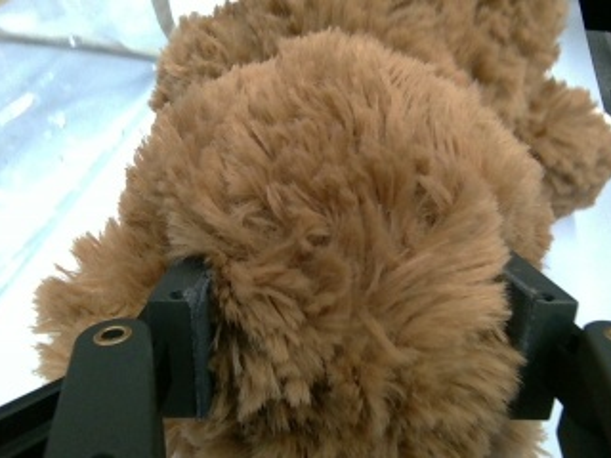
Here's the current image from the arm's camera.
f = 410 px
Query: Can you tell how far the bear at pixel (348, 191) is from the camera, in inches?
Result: 3.0 inches, roughly.
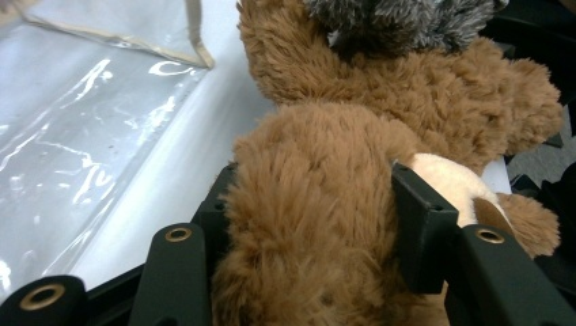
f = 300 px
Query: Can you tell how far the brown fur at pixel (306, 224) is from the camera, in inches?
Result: 3.2 inches, roughly.
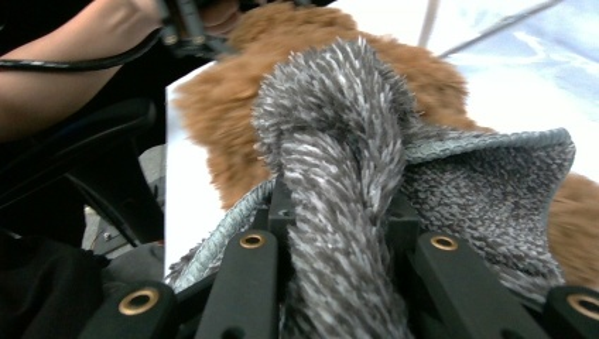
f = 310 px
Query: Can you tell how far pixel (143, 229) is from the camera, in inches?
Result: 21.4 inches, roughly.
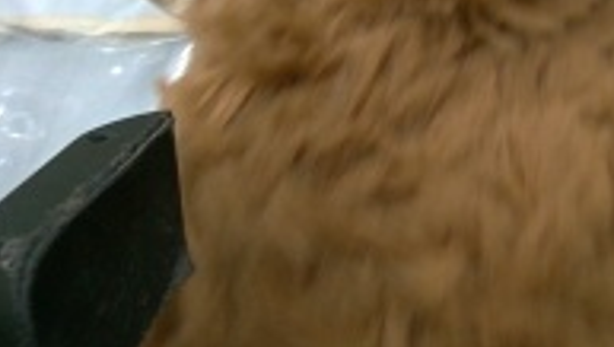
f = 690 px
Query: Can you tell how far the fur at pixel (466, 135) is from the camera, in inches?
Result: 3.8 inches, roughly.
